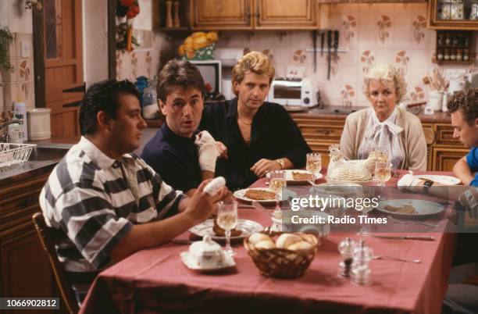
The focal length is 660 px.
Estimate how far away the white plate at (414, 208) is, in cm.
252.1
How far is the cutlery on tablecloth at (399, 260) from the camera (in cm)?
189.6
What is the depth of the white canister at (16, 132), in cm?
364.8
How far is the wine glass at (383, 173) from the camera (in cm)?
268.4
